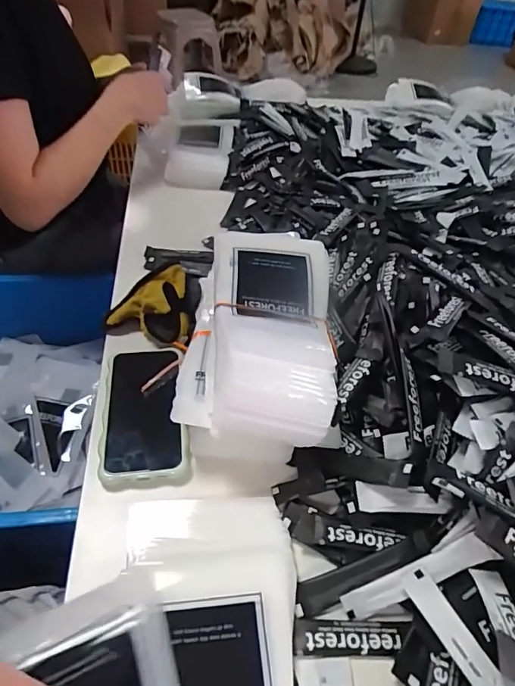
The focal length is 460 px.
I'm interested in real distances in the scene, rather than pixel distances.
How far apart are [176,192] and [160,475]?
0.525 m

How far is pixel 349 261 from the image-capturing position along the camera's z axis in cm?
55.1

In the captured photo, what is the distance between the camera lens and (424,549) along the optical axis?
363mm

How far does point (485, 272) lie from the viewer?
57.3 centimetres

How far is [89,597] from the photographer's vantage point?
0.327m

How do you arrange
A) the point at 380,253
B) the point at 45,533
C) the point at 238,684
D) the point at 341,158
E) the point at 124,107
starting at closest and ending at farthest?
the point at 238,684, the point at 380,253, the point at 45,533, the point at 124,107, the point at 341,158

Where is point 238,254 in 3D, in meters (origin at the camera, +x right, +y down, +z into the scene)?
(-0.021, -0.097, 0.501)

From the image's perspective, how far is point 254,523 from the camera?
1.256ft

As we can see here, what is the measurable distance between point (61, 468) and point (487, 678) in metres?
0.557

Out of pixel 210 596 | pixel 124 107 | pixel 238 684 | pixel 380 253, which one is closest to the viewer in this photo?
pixel 238 684

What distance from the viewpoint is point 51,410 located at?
680 mm

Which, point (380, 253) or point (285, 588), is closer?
point (285, 588)

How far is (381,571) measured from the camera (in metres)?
0.356

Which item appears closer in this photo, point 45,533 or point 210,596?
point 210,596

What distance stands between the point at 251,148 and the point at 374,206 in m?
0.295

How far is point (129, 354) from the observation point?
1.631 ft

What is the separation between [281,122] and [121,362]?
0.637 metres

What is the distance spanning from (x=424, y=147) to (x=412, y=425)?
2.017 ft

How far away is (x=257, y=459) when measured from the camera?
42.3 centimetres

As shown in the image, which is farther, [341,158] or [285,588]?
[341,158]

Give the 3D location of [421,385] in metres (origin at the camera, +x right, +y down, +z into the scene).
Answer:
(0.151, 0.039, 0.421)

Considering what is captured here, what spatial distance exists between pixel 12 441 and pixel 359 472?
494 millimetres

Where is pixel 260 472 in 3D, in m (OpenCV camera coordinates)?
(0.002, 0.121, 0.427)
